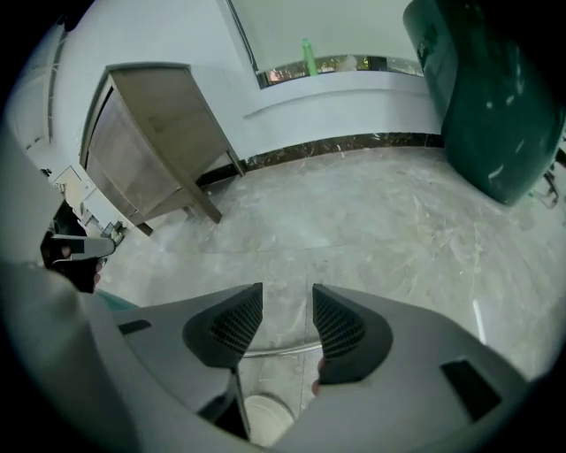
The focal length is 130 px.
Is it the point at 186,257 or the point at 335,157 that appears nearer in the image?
the point at 186,257

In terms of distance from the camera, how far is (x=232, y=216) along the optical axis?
22.44 inches

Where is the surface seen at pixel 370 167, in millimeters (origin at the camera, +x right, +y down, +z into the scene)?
(404, -255, 548)

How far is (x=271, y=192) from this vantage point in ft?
2.007

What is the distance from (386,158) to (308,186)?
1.546ft

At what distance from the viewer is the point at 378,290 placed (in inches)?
9.34

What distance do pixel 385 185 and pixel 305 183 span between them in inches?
13.18

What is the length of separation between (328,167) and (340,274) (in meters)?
0.531

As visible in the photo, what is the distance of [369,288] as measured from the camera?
24.6 cm

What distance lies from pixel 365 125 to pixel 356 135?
0.264 ft

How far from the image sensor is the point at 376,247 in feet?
0.998

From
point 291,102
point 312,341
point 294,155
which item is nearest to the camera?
point 312,341

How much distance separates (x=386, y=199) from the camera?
39.7 cm

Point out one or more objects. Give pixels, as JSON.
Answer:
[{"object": "handle", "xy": [274, 350]}]

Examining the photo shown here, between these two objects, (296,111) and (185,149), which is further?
(296,111)

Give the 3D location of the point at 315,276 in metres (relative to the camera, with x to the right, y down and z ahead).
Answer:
(0.072, 0.134, 0.303)

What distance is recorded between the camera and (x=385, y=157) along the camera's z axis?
1.892 feet

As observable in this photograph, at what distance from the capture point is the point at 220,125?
63.7 centimetres
